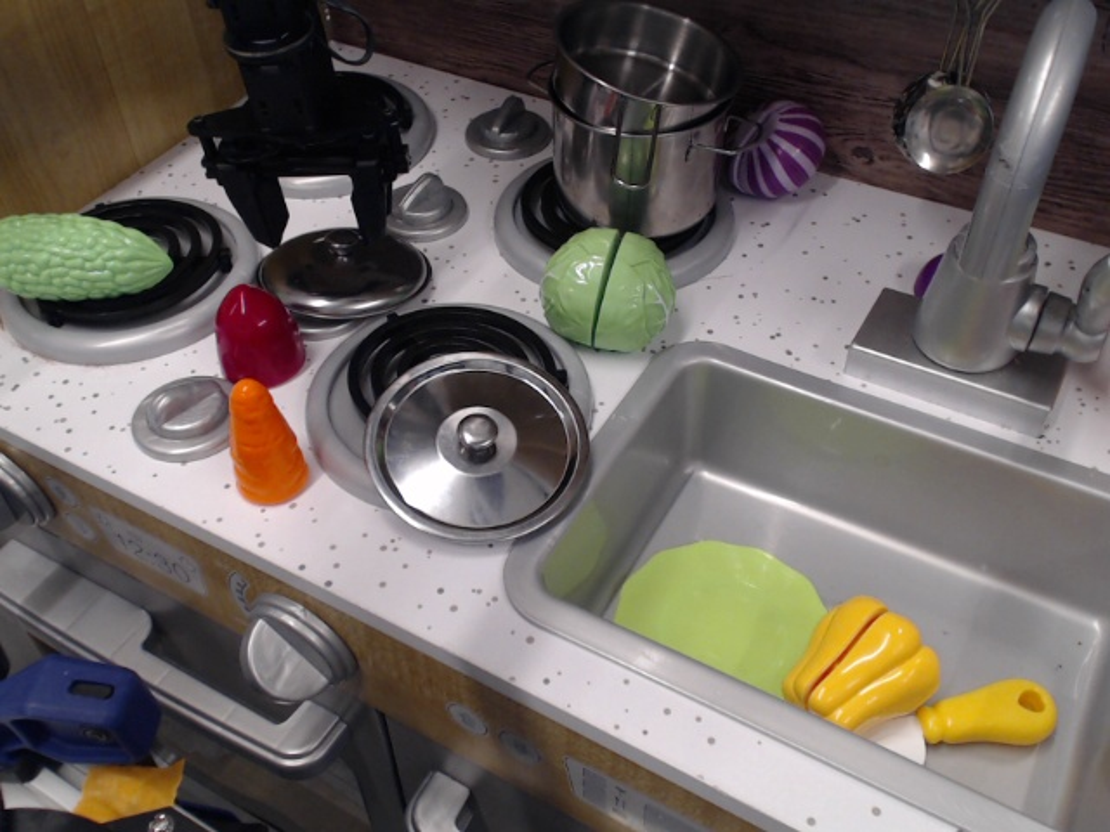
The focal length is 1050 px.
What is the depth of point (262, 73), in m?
0.467
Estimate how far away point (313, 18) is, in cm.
48.0
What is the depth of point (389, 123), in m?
0.490
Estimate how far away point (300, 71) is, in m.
0.466
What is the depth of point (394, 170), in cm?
50.7
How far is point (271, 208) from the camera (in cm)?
53.7
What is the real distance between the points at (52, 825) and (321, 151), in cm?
34.1
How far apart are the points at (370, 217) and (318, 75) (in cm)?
7.0
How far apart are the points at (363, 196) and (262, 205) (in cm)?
5.6
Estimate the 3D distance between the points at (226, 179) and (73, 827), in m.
0.331
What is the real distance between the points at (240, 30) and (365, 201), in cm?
9.5
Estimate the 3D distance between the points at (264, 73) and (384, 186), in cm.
7.5
